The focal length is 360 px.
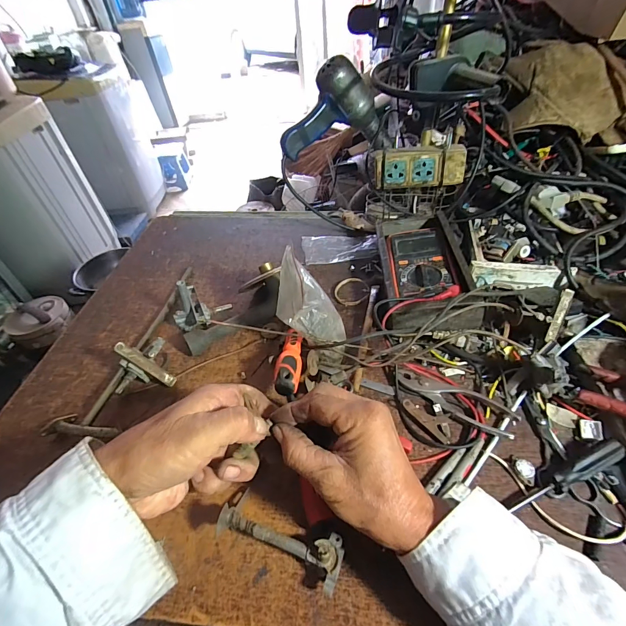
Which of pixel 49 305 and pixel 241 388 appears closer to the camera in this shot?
pixel 241 388

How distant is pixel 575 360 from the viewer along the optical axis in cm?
41.1

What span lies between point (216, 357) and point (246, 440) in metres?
0.212

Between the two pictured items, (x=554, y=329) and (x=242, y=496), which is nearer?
(x=242, y=496)

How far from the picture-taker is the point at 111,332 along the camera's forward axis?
48.8cm

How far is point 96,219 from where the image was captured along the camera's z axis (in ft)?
6.215

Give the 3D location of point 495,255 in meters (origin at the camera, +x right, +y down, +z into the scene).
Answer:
(0.267, -0.084, 0.523)

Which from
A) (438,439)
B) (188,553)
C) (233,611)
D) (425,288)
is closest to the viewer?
(233,611)

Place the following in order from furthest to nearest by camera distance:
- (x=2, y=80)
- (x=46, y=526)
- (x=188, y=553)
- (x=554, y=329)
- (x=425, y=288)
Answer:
1. (x=2, y=80)
2. (x=425, y=288)
3. (x=554, y=329)
4. (x=188, y=553)
5. (x=46, y=526)

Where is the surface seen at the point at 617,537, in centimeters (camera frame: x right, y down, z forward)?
(25.7, 18.9, 30.1)

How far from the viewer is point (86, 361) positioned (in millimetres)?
457

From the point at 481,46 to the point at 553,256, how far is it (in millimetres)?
458

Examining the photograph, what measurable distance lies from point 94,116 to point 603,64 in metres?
2.364

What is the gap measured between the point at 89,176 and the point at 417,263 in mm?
2318

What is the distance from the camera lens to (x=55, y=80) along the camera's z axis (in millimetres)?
1953

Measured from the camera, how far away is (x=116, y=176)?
223.7cm

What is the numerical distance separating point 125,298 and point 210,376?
218mm

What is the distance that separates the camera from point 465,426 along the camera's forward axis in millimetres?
374

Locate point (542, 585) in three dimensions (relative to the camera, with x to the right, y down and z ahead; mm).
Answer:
(138, 163, 214)

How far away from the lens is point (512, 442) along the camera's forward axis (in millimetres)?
364

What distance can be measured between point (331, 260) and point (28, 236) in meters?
1.599

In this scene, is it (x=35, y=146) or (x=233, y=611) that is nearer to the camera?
(x=233, y=611)

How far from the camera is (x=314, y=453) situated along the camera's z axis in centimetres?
26.1
